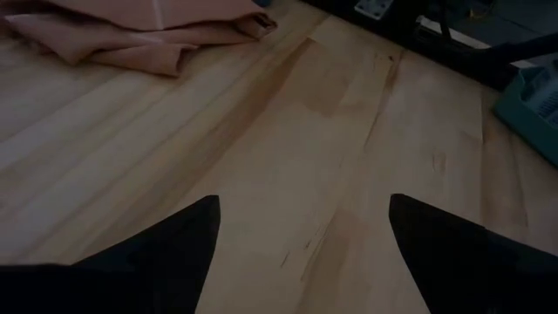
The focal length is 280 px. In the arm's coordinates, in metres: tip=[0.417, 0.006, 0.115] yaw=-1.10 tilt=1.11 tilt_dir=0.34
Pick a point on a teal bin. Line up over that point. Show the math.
Teal bin: at (518, 116)
Spot straight below the gripper: (253, 297)
Gap right in the picture ≈ 0.342 m
Gap up in the picture ≈ 0.244 m
Picture right, in the arm's axes = (cos(yaw), sin(yaw)) = (cos(-1.10), sin(-1.10)) = (0.454, -0.891)
Picture up, in the arm's axes = (-sin(yaw), cos(yaw)) = (0.891, 0.454)
Move = gap right · picture right + gap up · picture up = 0.342 · (0.454, -0.891) + 0.244 · (0.891, 0.454) = (0.373, -0.194) m
Goal = tip + move = (0.417, 0.006) + (0.373, -0.194) = (0.790, -0.188) m
Distance to move = √(0.373² + (-0.194)²) = 0.420 m
Lined up to begin with (within 0.02 m)? 0.420 ≥ 0.02, so no
